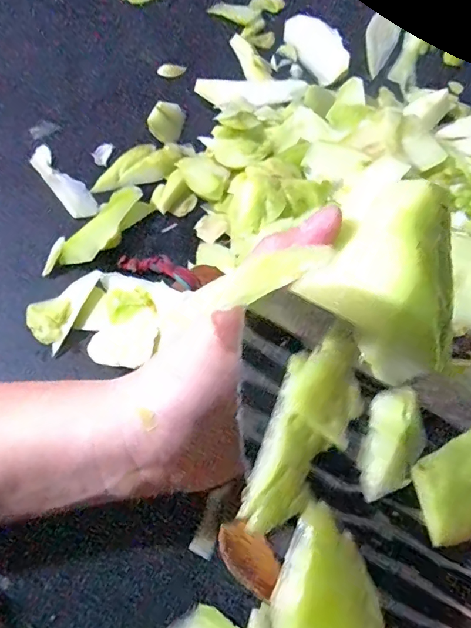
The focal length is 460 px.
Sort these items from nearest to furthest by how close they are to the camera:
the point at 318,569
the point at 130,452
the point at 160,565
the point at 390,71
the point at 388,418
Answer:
the point at 318,569 < the point at 388,418 < the point at 130,452 < the point at 160,565 < the point at 390,71

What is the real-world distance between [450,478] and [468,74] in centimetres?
47.3

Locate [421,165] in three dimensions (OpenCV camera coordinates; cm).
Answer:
(13.6, -10.8, 33.5)

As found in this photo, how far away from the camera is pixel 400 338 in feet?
0.476

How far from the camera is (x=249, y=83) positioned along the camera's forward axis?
41.1cm

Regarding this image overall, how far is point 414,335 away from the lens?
0.147 metres

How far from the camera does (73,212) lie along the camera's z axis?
337 mm

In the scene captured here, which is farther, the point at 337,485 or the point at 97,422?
the point at 97,422

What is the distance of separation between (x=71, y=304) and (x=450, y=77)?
1.420 ft

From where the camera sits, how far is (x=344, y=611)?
11.2cm

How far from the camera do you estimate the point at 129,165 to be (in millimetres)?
360

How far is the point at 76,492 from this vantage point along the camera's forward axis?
0.609ft

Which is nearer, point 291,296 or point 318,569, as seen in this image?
point 318,569

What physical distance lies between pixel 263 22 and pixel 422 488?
509 millimetres

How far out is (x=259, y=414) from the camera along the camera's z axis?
126 millimetres

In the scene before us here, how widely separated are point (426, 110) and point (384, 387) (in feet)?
1.080

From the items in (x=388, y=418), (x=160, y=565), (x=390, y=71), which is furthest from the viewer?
(x=390, y=71)

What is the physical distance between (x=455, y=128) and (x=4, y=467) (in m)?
0.412

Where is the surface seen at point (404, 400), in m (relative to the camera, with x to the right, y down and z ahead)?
(0.051, 0.026, 0.137)

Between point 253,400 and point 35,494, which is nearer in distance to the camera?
point 253,400

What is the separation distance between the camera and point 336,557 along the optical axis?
116mm

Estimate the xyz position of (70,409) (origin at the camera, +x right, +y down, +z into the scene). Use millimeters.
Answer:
(-66, 38, 183)
